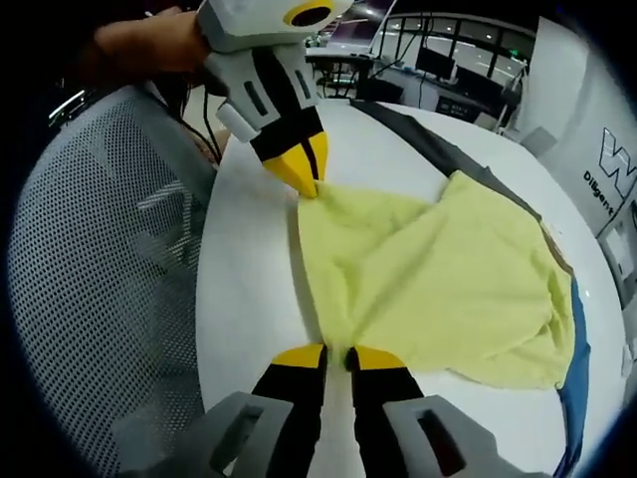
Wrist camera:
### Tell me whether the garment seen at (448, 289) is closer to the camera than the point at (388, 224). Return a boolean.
True

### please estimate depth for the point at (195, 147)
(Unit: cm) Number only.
18.7

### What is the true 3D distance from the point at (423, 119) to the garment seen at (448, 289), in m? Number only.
0.448

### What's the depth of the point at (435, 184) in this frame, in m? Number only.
0.234

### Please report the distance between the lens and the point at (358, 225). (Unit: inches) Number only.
6.8

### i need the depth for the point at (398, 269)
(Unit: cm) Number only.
15.2

